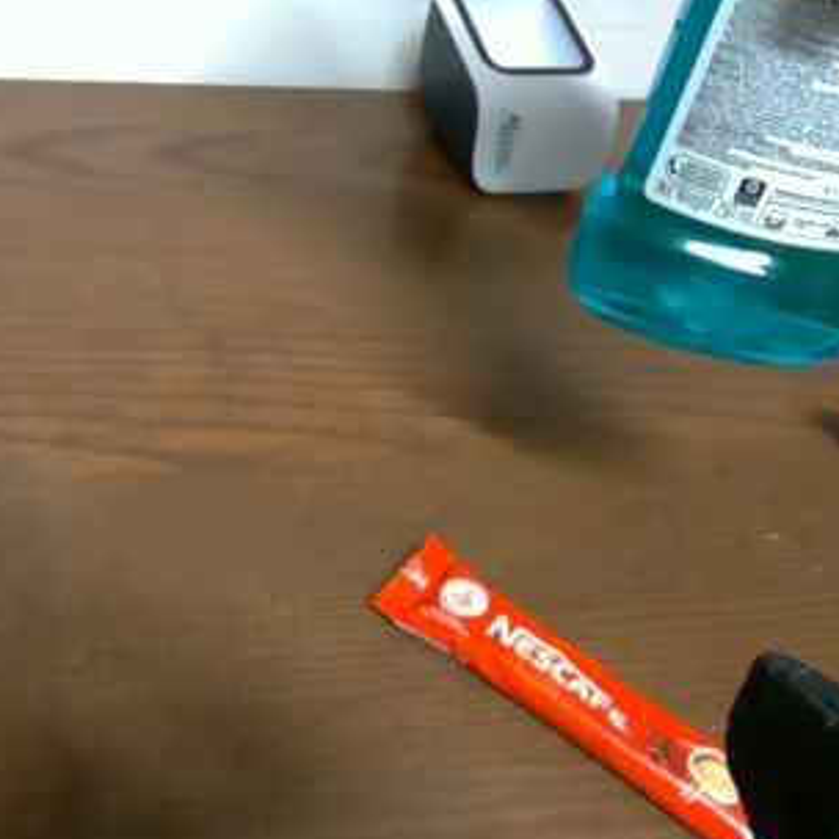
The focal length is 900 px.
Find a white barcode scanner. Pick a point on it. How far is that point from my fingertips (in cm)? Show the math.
Where the fingertips would meet: pixel (290, 702), depth ≈ 9.5 cm
White barcode scanner: pixel (517, 92), depth ≈ 48.3 cm
Forward = object depth - fingertip depth = 48.3 - 9.5 = 38.8 cm
Right of the fingertips ≈ 11.8 cm
Down from the fingertips ≈ -19.2 cm
Straight-line distance = √(forward² + right² + down²) = √(38.8² + 11.8² + (-19.2)²) = 44.9 cm
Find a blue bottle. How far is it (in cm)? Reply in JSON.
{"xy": [823, 95], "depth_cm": 19.1}
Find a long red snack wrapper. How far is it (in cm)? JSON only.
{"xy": [437, 600], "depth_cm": 28.1}
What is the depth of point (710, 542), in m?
0.325
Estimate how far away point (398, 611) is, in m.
0.282
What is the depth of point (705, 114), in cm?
20.6
